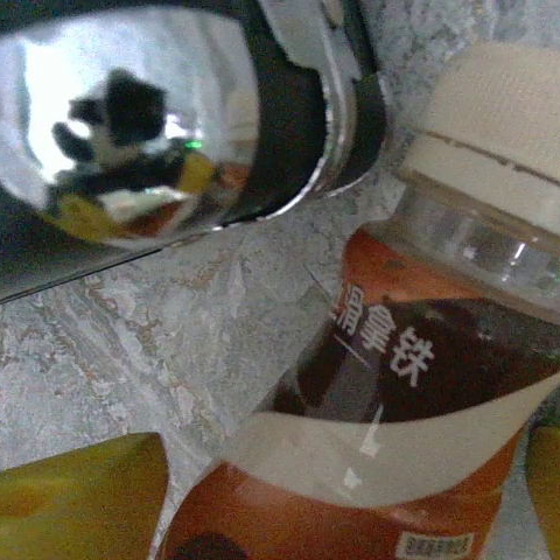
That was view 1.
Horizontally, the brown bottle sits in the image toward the right.
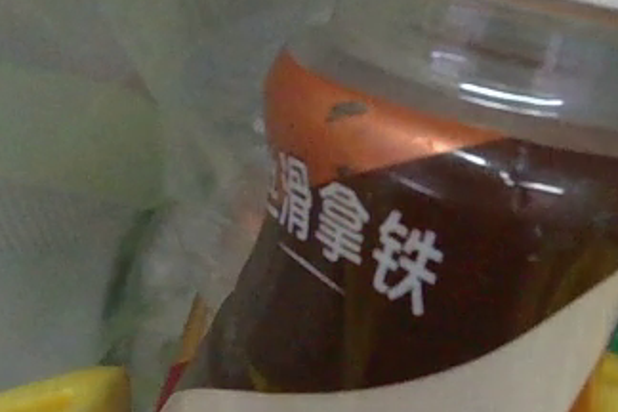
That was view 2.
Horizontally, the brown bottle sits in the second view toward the right.
